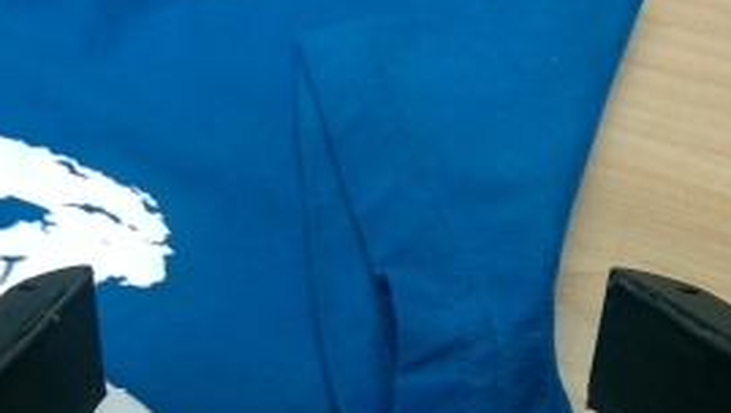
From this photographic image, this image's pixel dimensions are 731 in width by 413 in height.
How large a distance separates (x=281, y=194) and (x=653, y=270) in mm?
83

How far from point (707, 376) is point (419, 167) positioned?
74 millimetres

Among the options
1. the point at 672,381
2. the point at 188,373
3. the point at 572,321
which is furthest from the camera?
the point at 572,321

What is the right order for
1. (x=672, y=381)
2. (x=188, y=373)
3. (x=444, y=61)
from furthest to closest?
(x=444, y=61), (x=188, y=373), (x=672, y=381)

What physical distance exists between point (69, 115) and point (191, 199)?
40 mm

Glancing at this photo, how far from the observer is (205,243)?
0.123 meters

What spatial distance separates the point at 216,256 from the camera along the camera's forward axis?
122 mm

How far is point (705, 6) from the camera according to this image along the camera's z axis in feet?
0.625

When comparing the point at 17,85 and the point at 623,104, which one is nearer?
the point at 17,85

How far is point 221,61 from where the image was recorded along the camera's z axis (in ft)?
0.502

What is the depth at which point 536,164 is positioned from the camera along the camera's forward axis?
136 millimetres

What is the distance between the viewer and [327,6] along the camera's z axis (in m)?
0.167

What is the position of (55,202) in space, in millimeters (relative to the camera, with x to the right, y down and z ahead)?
(-69, -1, 125)

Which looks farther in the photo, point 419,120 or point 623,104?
point 623,104

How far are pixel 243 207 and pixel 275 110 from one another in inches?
1.16

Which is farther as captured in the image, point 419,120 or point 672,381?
point 419,120

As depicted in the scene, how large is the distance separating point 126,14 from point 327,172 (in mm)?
75

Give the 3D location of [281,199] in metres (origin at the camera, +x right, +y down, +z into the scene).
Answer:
(-0.019, -0.001, 0.131)

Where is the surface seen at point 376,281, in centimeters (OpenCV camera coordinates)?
(0.2, 1.5, 12.0)

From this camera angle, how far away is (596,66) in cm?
15.6

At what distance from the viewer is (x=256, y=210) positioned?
0.129m

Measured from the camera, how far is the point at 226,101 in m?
0.146

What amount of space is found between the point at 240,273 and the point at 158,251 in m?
0.018
